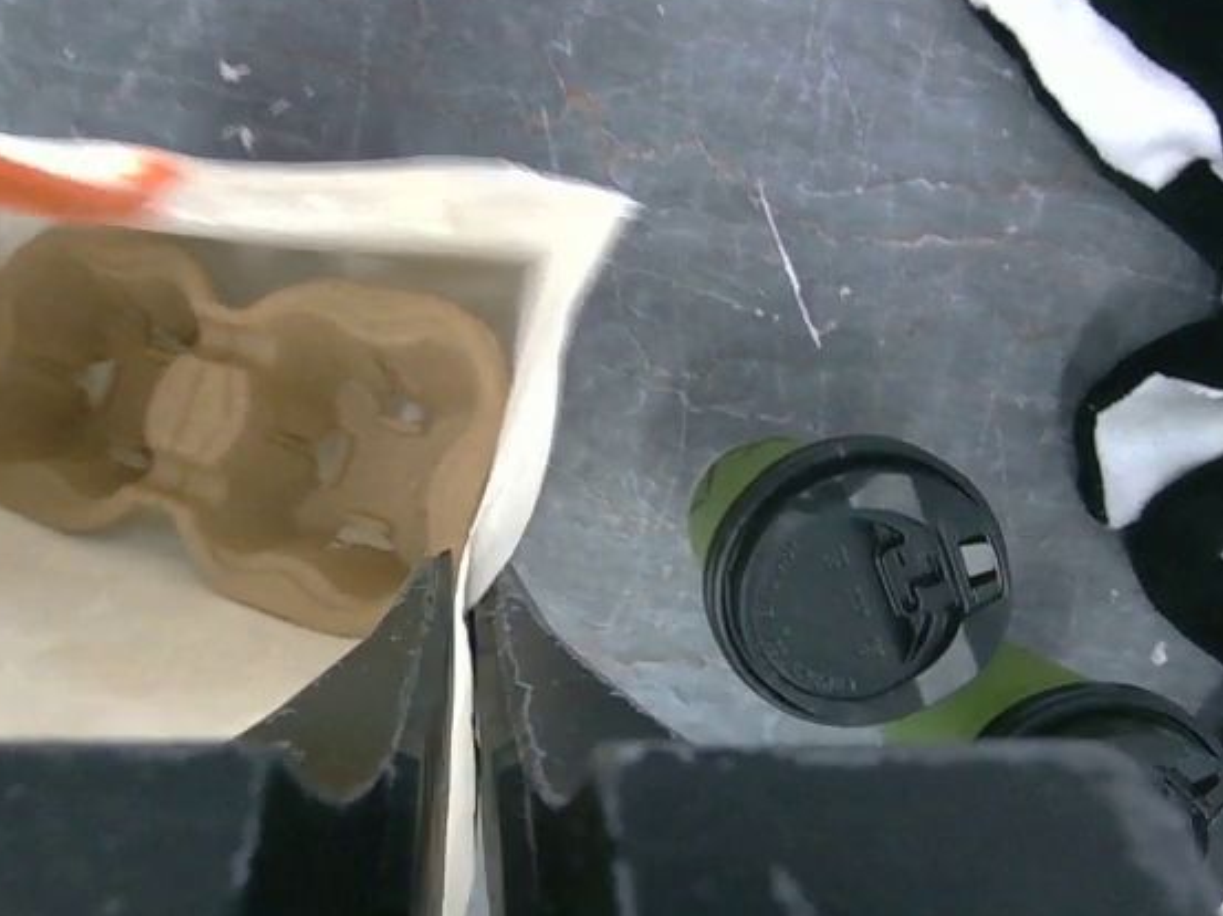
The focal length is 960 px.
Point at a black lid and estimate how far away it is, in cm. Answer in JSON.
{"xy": [859, 574], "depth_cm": 27.9}
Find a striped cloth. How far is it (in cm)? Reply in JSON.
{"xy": [1210, 45], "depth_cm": 33.5}
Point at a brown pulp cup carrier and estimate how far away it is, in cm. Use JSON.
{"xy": [293, 419], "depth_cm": 33.1}
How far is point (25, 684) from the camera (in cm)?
23.8
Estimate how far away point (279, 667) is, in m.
0.267
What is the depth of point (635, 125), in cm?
37.1
